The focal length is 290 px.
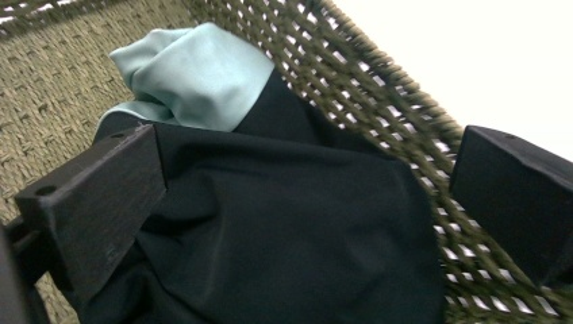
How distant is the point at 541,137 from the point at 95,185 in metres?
0.37

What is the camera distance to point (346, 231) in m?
0.13

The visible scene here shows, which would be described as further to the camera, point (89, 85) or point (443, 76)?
point (443, 76)

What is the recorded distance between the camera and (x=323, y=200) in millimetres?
133

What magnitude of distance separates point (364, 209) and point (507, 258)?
0.233ft

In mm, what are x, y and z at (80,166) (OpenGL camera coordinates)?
(-43, -1, -62)

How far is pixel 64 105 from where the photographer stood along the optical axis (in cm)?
21.8

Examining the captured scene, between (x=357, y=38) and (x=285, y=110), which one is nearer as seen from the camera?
(x=357, y=38)

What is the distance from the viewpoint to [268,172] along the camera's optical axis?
0.14 meters

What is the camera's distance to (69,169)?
61 millimetres

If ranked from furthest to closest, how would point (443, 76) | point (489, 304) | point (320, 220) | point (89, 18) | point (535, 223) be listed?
point (443, 76) > point (89, 18) > point (489, 304) > point (320, 220) > point (535, 223)

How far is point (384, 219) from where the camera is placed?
0.13 meters

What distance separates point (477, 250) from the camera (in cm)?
14.5

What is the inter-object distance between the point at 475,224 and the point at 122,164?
0.494ft

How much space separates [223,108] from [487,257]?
0.15 m

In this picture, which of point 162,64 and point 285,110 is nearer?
point 162,64

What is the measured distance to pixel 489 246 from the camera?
138 mm

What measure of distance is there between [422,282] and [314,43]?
0.442ft

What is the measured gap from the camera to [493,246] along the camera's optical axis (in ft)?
0.45

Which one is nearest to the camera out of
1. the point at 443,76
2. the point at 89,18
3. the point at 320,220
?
the point at 320,220

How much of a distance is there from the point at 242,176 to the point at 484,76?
0.986 ft

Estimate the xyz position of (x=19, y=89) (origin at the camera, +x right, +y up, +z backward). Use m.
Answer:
(-0.199, 0.054, -0.218)

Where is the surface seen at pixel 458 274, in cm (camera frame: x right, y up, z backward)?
(9.8, -6.4, -16.3)
